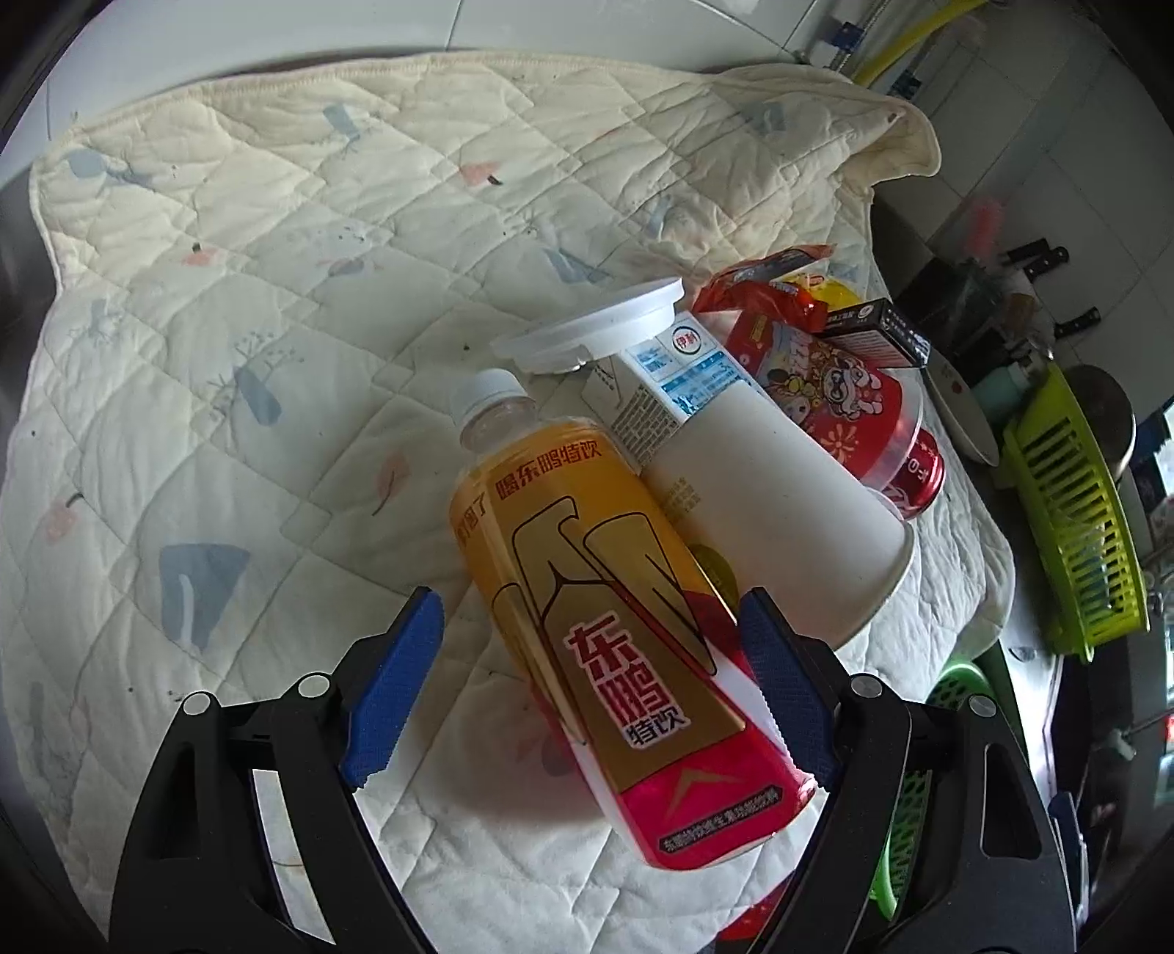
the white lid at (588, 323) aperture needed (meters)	0.019
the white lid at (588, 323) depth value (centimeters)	16.9
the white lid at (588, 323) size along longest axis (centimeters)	7.7
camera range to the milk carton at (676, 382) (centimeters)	19.5
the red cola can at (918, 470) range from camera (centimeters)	21.3
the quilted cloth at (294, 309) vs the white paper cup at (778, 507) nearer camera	white paper cup
